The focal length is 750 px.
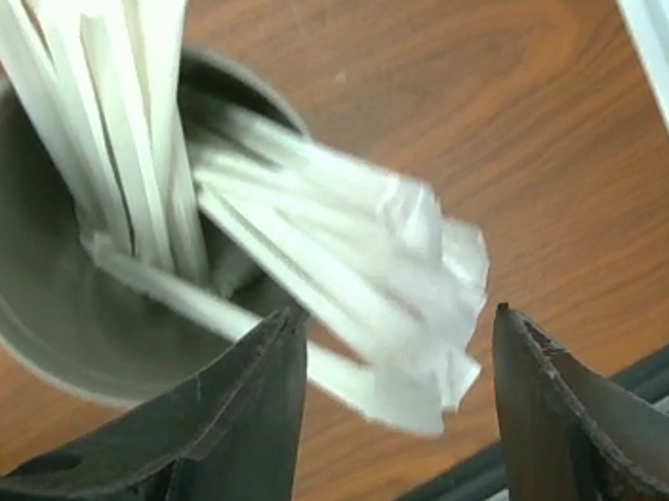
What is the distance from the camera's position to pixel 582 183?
1.279 feet

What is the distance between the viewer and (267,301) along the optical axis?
304 millimetres

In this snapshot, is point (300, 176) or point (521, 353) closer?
point (521, 353)

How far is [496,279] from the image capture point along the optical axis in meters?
0.391

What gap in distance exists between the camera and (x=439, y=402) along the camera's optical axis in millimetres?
170

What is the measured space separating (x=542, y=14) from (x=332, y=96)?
117 millimetres

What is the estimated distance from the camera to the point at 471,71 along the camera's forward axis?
14.77 inches

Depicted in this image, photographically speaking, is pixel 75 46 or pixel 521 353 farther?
pixel 75 46

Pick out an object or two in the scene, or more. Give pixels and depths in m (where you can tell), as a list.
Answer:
- white utensils (334, 240): 0.205 m
- grey cup (67, 279)

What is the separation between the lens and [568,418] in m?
0.088

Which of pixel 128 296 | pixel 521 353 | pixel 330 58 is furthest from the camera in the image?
pixel 330 58

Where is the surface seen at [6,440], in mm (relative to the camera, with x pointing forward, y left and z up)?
(372, 155, -90)

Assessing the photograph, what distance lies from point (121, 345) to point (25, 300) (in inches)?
1.59

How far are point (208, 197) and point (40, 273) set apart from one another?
6.5 centimetres

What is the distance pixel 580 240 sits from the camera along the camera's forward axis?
1.292ft

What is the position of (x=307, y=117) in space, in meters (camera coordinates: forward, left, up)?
(0.369, 0.012, 0.066)

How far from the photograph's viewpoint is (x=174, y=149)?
0.240 m

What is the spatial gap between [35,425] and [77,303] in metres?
0.120
